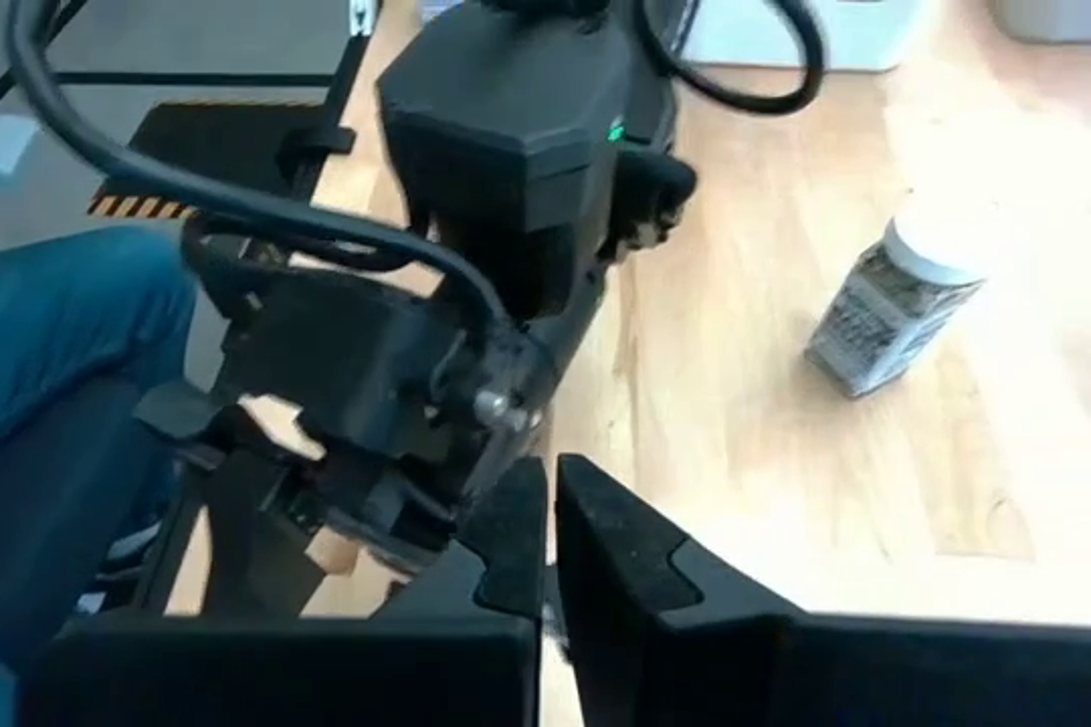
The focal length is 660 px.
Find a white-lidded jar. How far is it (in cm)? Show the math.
Location: (918, 273)
Opposite edges: (865, 253), (946, 320)
Apparent span = √((946 - 865)² + (320 - 253)²) = 105 px
Real span ≈ 4.8 cm
Distance = focal length · real span / apparent span = 660 · 4.8 / 105 = 30.2 cm
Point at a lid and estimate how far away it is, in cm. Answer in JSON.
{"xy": [940, 241], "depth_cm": 28.2}
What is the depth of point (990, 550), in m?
0.310
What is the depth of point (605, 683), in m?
0.075
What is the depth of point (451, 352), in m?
0.153
